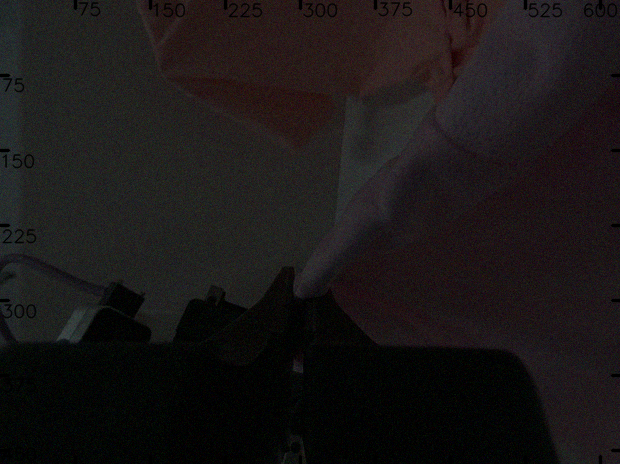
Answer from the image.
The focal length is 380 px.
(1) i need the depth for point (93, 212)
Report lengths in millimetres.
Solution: Its depth is about 624 mm.
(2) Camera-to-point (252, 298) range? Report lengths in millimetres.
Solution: Estimated at 759 mm.
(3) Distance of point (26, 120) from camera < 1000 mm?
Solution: yes
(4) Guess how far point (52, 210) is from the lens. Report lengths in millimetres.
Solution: 601 mm from the camera.
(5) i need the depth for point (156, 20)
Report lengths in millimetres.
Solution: Around 499 mm.
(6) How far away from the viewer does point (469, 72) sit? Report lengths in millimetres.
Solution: Depth: 88 mm.
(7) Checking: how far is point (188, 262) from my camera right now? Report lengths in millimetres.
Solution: Somewhere near 699 mm.
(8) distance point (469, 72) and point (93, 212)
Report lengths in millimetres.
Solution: Around 674 mm, point to point.
